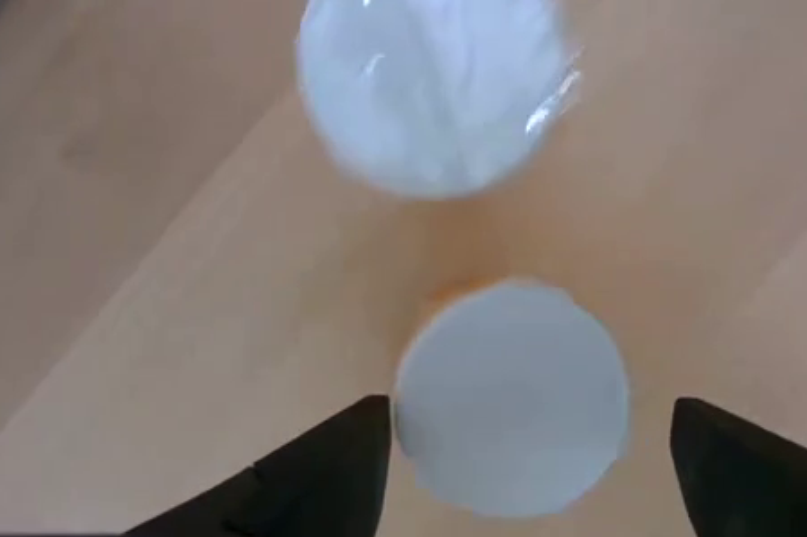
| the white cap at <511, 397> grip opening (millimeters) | 43 |
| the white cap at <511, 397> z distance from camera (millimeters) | 106 |
